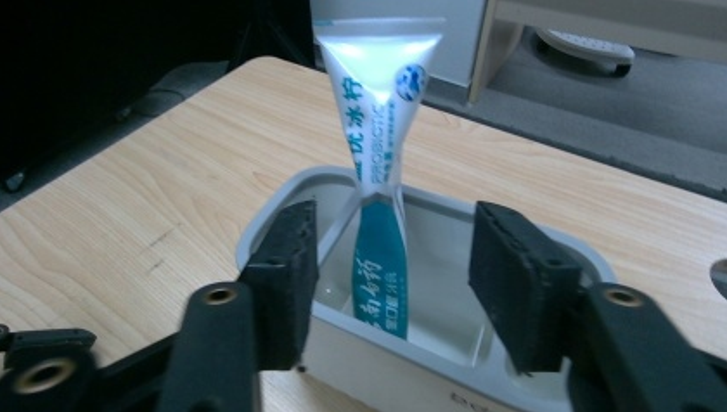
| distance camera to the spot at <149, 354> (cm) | 6 |
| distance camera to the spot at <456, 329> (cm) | 23 |
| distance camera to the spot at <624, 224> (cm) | 31 |
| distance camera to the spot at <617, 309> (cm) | 6 |
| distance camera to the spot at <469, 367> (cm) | 13 |
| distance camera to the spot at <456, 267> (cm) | 20 |
